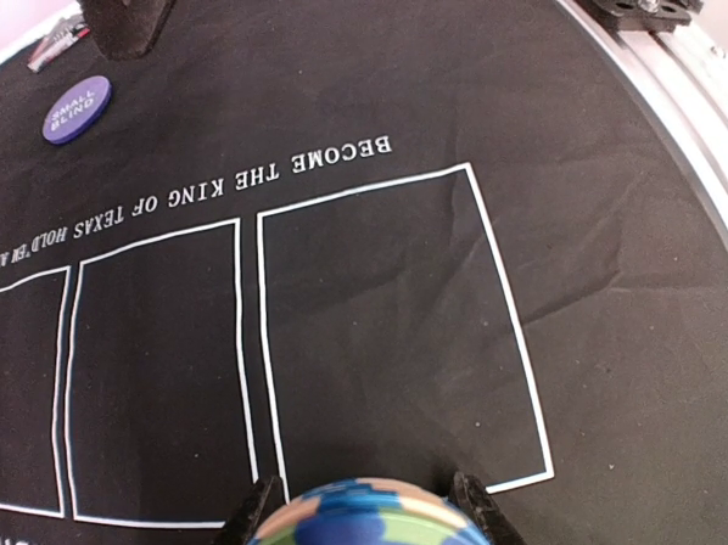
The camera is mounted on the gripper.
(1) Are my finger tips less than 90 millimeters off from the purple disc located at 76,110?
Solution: no
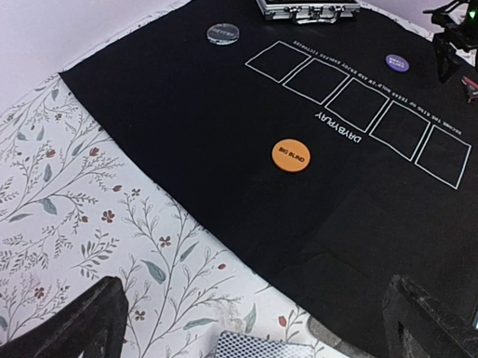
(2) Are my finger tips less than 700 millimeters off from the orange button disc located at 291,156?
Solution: yes
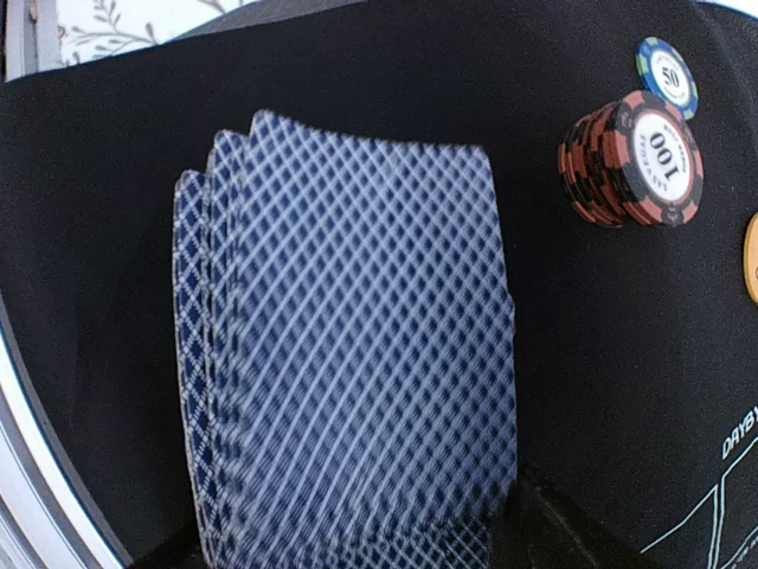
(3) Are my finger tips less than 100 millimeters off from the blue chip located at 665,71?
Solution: no
